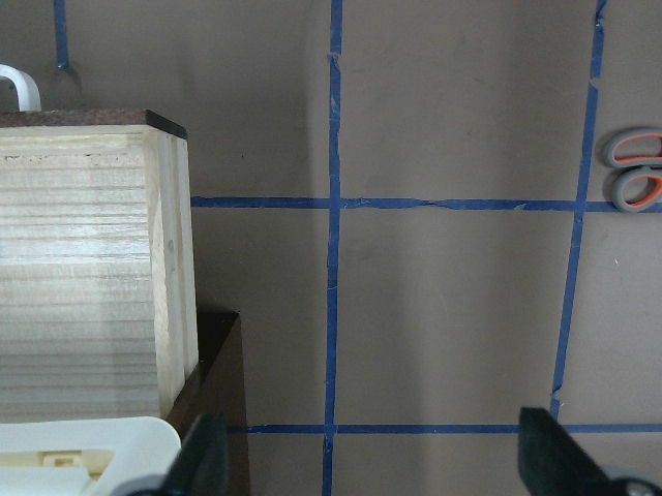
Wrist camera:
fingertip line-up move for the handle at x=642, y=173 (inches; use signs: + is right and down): [11.1, -4.0]
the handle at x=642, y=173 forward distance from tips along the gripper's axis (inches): 12.0
